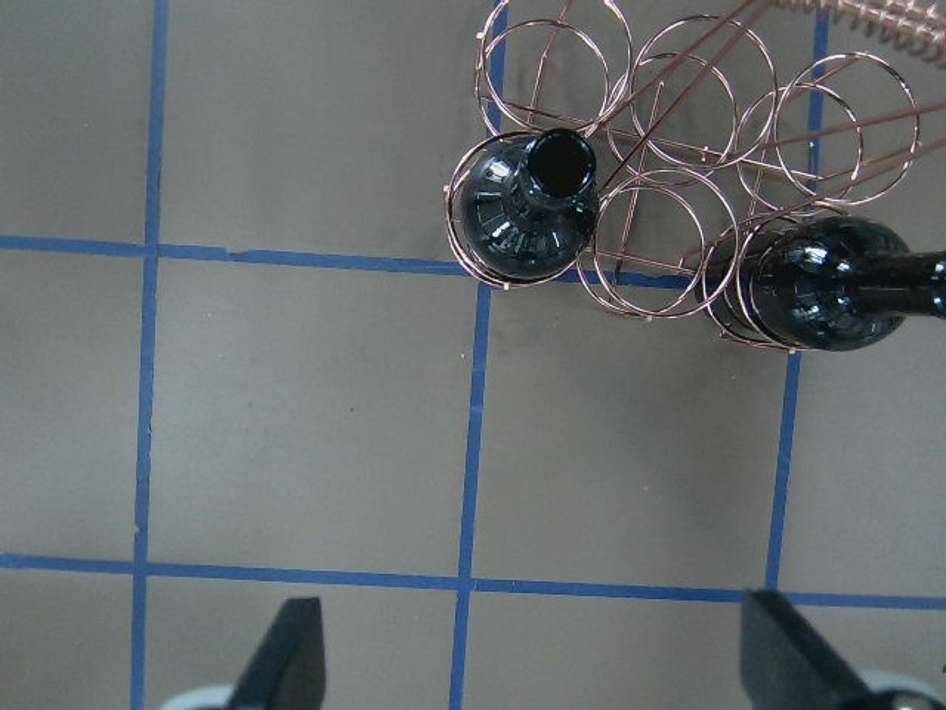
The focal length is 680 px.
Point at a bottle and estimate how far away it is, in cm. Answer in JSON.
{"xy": [526, 195], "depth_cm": 26.8}
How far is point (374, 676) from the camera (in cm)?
52.9
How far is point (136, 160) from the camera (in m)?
0.493
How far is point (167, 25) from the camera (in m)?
0.487
